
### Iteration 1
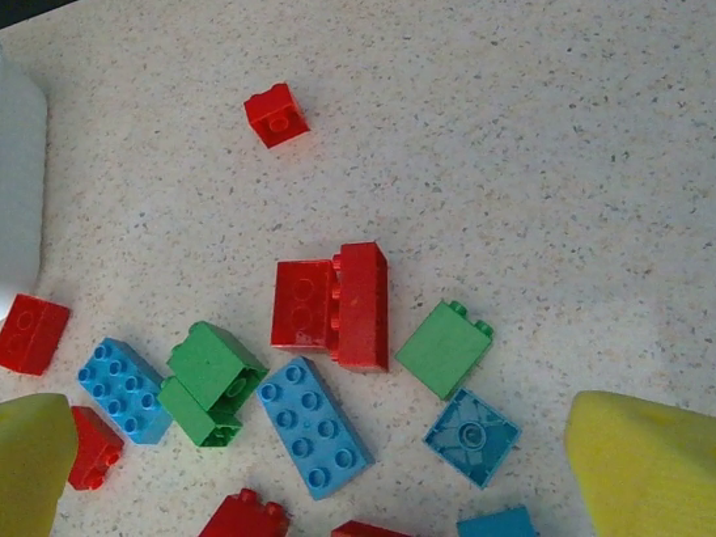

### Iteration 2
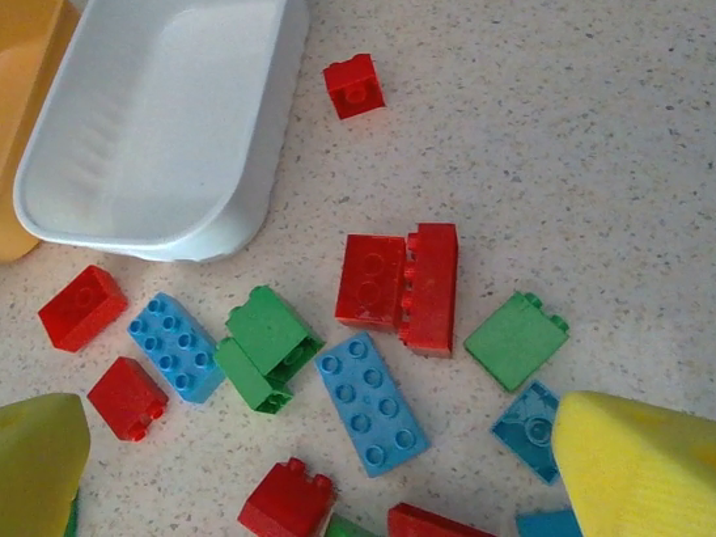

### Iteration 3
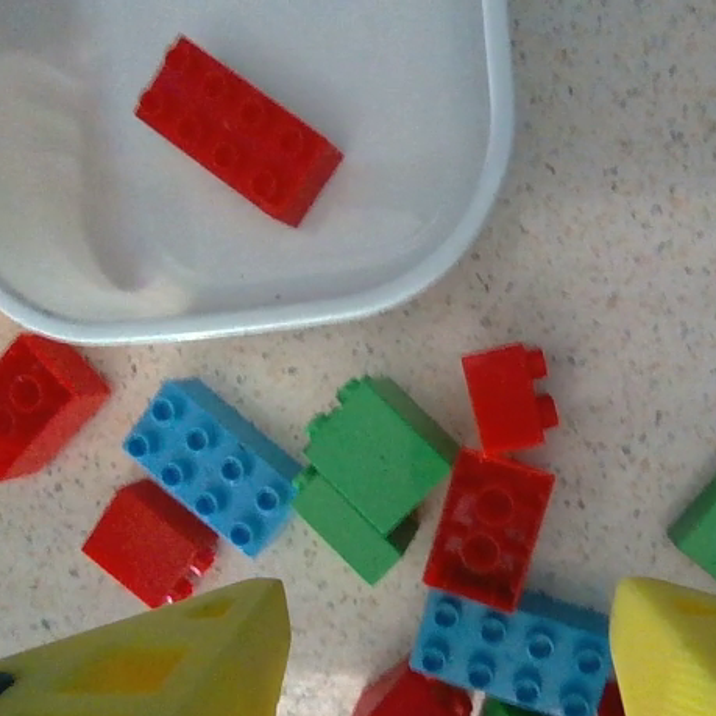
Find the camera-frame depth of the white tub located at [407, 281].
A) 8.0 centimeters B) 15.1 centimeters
B) 15.1 centimeters

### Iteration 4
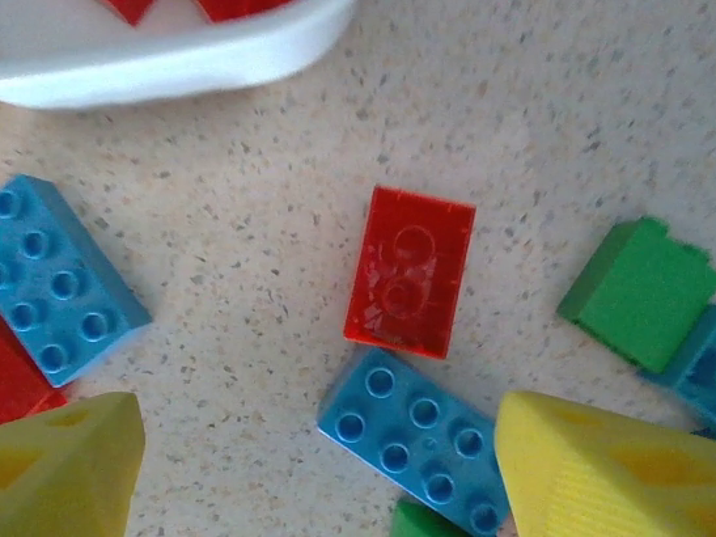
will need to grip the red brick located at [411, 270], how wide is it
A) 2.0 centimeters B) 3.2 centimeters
B) 3.2 centimeters
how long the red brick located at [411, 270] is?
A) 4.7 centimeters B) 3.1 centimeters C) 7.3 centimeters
A) 4.7 centimeters
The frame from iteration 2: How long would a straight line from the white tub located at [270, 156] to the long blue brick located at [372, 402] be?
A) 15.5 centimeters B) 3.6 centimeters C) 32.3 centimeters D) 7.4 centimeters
A) 15.5 centimeters
